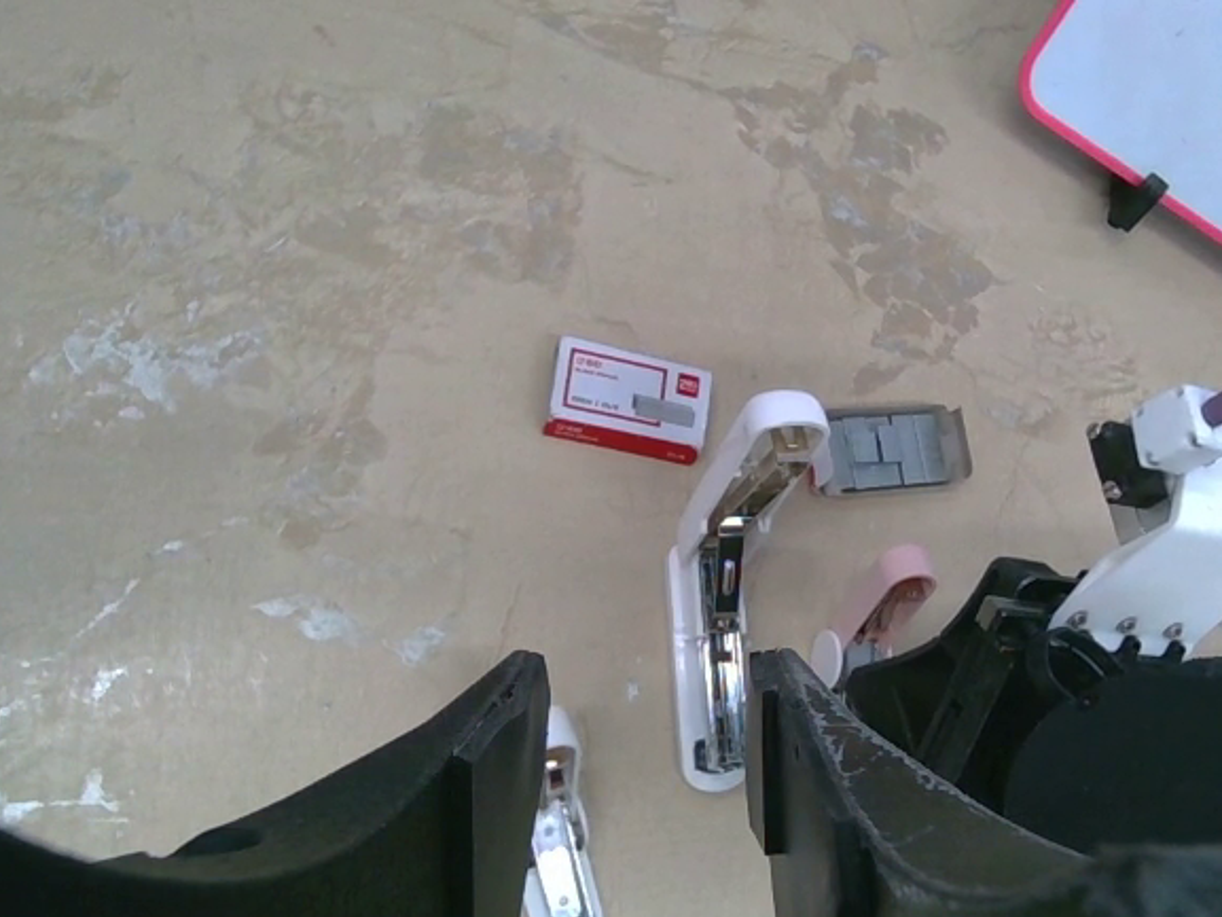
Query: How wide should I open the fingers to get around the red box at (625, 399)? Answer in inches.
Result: It measures about 1.7 in.
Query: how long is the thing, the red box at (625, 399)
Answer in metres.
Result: 0.068 m end to end.
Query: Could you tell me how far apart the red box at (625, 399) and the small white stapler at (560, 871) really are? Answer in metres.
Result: roughly 0.191 m
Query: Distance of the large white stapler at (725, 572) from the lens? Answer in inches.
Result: 14.3 in from the camera.
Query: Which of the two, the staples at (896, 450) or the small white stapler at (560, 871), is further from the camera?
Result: The staples, it's more distant.
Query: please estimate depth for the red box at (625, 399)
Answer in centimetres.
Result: Depth: 38.9 cm.
